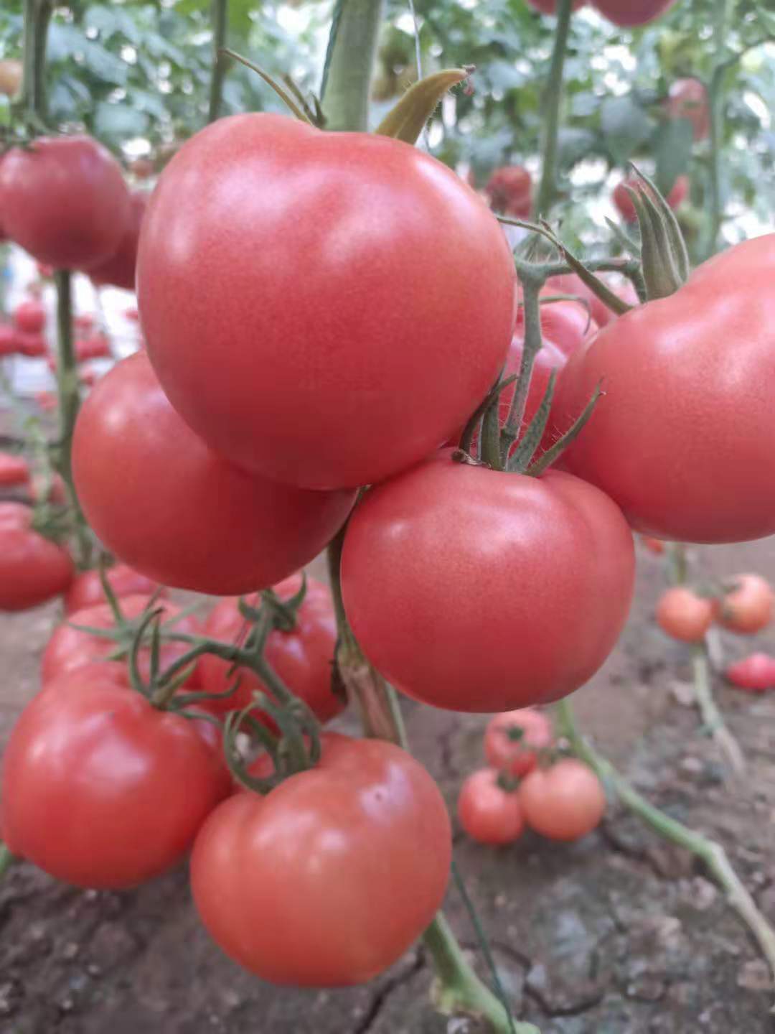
how far apart pixel x=384, y=572 and the dark red tomato at x=321, y=297
A) 1.2 inches
B) 12.2 inches
C) 2.6 inches
D) 5.6 inches
C

Tell me how far into the scene the dark red tomato at x=321, y=297 sits, measured from the camera.
A) 10.1 inches
B) 19.2 inches
A

Report the depth value at pixel x=261, y=437.
A) 15.1 inches
B) 10.4 inches
B

Distance, pixel x=687, y=379 to pixel x=245, y=888?
A) 16.0 inches
B) 33.8 inches
C) 3.6 inches
D) 7.6 inches
D

I'm trying to figure out how much farther back pixel x=245, y=888 is than pixel x=687, y=379. Any idea?
A) 4.6 inches
B) 2.5 inches
B

Quick sanity check: pixel x=384, y=572 more than 8 inches out from the camera?
A) No
B) Yes
B

